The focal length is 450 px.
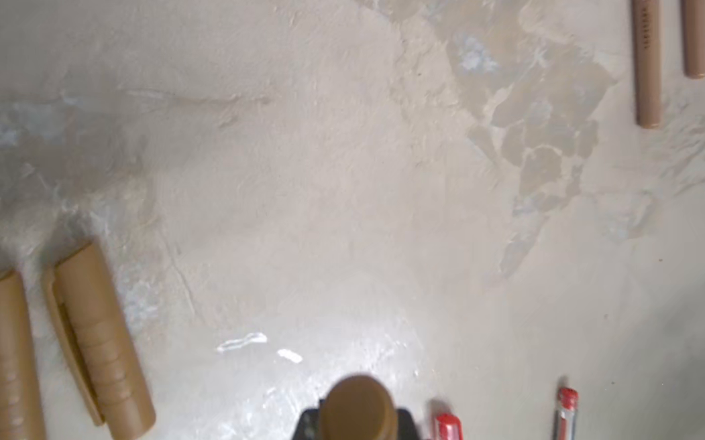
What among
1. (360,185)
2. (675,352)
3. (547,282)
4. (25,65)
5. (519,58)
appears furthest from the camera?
(675,352)

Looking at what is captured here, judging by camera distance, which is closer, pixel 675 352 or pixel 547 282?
pixel 547 282

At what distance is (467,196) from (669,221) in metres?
0.163

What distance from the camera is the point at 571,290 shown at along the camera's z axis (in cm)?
24.4

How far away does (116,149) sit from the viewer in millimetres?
139

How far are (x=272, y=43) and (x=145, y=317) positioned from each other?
9.6 centimetres

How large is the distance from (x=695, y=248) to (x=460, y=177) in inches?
8.03

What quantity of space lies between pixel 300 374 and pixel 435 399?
0.069m

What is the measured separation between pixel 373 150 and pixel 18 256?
0.119 metres

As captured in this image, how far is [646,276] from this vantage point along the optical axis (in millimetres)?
273

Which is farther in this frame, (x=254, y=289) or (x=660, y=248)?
(x=660, y=248)

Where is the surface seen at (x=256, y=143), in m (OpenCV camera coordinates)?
(-0.034, -0.026, 0.157)

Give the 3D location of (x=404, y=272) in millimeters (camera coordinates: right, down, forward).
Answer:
(22, 20, 193)

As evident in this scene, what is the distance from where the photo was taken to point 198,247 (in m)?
0.154

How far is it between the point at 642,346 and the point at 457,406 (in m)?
0.144

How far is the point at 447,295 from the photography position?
0.206m

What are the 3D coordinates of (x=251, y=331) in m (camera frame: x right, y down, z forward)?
(-0.036, 0.037, 0.167)

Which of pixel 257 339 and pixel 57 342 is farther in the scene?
pixel 257 339

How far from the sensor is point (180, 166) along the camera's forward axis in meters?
0.147

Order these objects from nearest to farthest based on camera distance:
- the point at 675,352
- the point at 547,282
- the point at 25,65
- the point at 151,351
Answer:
1. the point at 25,65
2. the point at 151,351
3. the point at 547,282
4. the point at 675,352

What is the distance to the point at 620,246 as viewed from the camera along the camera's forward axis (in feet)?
0.845

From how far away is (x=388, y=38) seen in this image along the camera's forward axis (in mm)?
173

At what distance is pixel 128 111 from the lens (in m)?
0.138
